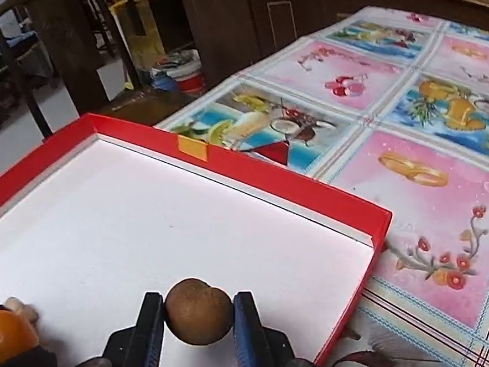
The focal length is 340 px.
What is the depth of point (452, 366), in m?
0.108
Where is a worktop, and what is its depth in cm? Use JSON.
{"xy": [476, 207], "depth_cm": 15.9}
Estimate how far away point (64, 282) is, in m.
0.186
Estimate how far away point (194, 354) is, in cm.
14.2
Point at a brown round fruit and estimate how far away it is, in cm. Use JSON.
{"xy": [198, 311], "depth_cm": 11.1}
